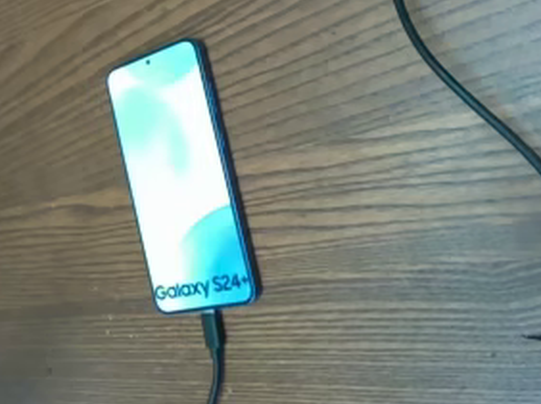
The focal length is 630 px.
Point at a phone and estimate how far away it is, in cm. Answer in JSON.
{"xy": [162, 90], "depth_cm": 37.8}
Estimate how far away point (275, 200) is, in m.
0.35
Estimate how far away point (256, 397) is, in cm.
36.3
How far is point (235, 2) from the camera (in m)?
0.36
